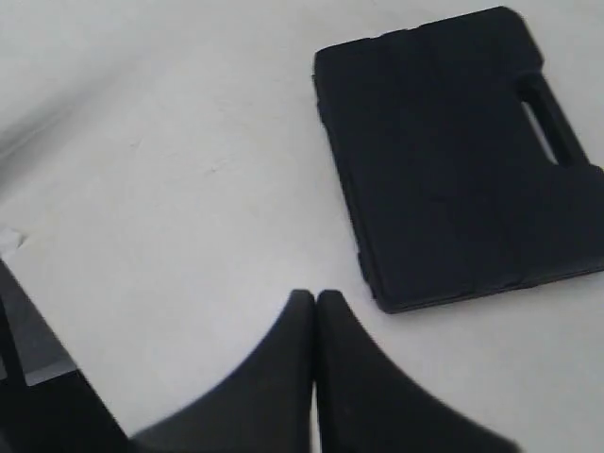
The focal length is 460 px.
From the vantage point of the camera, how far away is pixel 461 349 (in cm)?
41.2

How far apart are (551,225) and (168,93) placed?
41.8 centimetres

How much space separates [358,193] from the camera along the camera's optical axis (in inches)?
16.33

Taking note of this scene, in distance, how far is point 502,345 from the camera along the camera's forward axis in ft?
1.349

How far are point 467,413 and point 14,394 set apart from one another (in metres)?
0.405

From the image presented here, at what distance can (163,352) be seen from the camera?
0.427m

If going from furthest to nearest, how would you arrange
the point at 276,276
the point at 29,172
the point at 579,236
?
the point at 29,172
the point at 276,276
the point at 579,236

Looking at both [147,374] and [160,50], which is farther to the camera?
[160,50]

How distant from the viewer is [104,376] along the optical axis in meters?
0.423

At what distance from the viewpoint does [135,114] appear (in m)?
0.532

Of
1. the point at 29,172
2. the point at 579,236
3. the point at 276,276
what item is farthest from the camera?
the point at 29,172

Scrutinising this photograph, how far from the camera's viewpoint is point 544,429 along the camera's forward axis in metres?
0.384

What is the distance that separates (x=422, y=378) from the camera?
15.96 inches

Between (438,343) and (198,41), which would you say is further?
(198,41)

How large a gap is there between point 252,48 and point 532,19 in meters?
0.327

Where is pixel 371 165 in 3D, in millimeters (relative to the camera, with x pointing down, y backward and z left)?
(-39, -423, -64)

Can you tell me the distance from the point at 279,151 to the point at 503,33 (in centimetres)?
25.3

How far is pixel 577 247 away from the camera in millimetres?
381

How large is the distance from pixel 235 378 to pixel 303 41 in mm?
529

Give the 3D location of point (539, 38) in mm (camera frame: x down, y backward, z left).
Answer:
(-193, -533, -270)

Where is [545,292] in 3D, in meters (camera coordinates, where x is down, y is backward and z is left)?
(0.076, -0.426, -0.222)

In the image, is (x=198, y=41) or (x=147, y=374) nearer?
(x=147, y=374)
